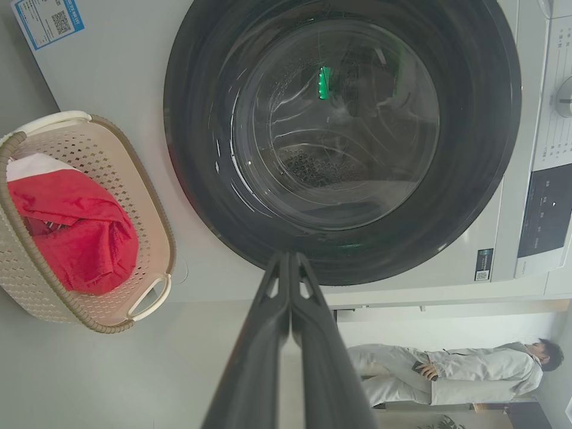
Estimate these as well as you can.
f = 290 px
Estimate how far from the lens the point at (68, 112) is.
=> approximately 35.4 centimetres
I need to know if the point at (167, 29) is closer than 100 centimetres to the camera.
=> yes
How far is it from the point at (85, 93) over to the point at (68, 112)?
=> approximately 13.9 centimetres
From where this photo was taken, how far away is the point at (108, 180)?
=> approximately 46.6 centimetres
